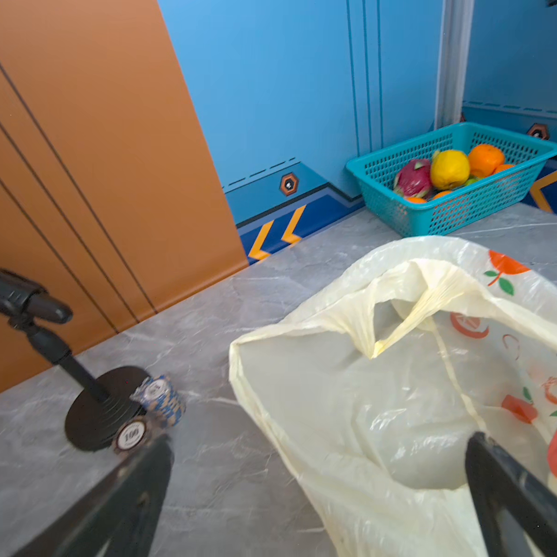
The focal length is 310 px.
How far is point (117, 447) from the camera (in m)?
0.331
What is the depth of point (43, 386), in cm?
49.8
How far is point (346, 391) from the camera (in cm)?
41.1
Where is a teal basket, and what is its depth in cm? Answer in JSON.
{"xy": [473, 202], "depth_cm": 58.6}
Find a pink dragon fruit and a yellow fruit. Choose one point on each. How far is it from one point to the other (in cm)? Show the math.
Pink dragon fruit: pixel (414, 178), depth ≈ 66.9 cm
Yellow fruit: pixel (448, 172), depth ≈ 63.1 cm
Offset across the image ≈ 5.7 cm
Depth offset = 66.9 - 63.1 = 3.8 cm
Straight-line distance = √(offset across the image² + depth offset²) = √(5.7² + 3.8²) = 6.9 cm
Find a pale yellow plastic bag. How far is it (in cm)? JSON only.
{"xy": [439, 345], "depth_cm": 43.8}
